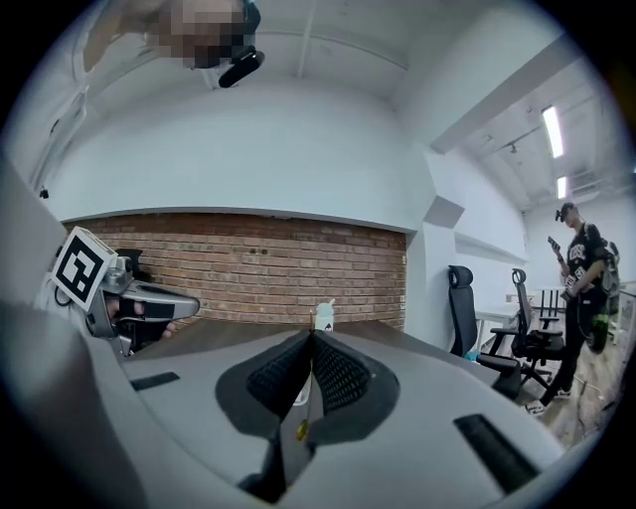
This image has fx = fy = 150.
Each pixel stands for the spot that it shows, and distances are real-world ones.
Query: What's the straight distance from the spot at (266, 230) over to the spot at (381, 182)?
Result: around 863 millimetres
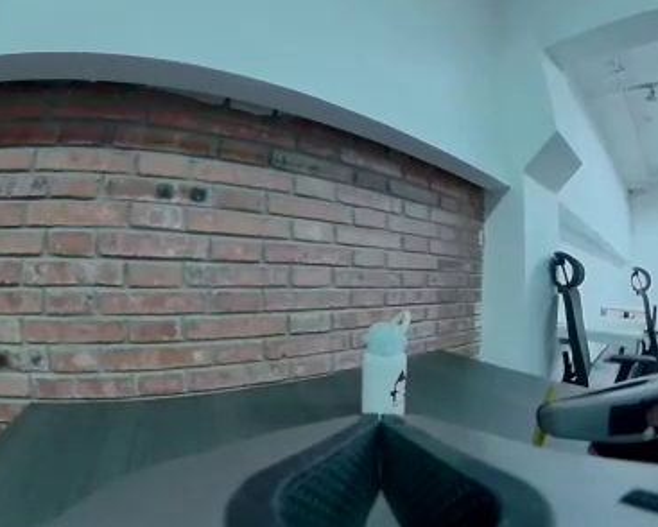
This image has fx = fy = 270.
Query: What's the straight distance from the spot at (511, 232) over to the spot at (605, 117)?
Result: around 3055 millimetres
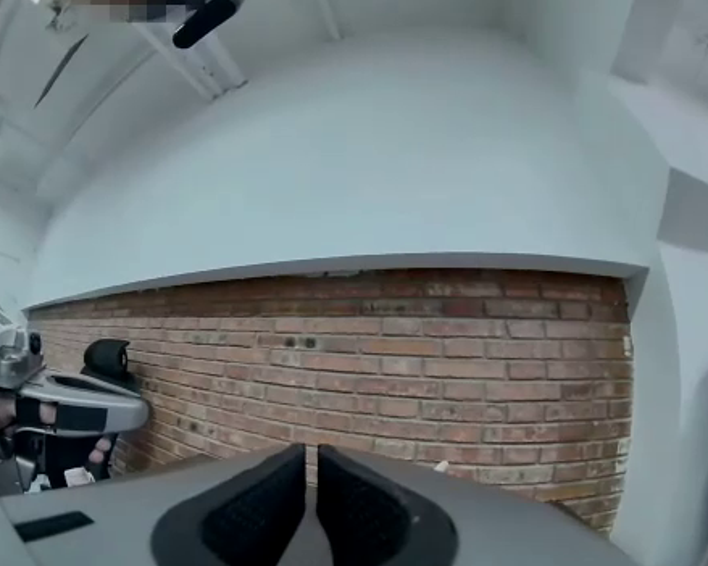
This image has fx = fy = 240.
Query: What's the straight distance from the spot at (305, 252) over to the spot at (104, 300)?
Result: around 1486 millimetres
